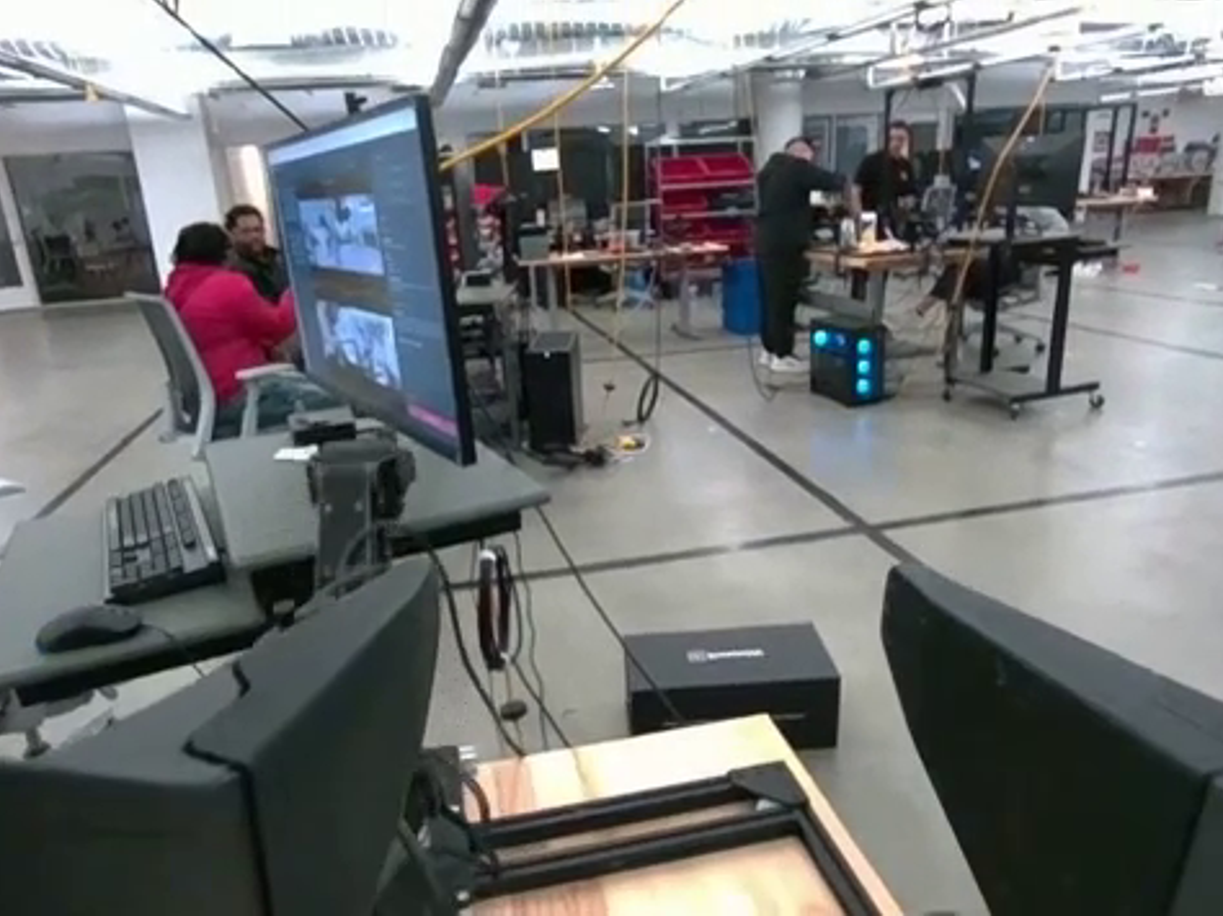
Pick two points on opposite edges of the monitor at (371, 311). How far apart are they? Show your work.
Actual size ≈ 40.9 cm
Endpoints: (346, 120), (387, 422)
Size in pixels = √((387 − 346)² + (422 − 120)²) = 305 px
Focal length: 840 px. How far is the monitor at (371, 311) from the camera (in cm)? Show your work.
Distance = focal length × actual size / size in pixels = 840 × 40.9 / 305 = 112.6 cm
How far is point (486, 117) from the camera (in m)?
5.550
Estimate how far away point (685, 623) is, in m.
2.878
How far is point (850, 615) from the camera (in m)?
2.861
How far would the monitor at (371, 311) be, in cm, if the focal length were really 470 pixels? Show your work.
Distance = focal length × actual size / size in pixels = 470 × 40.9 / 305 = 63.0 cm
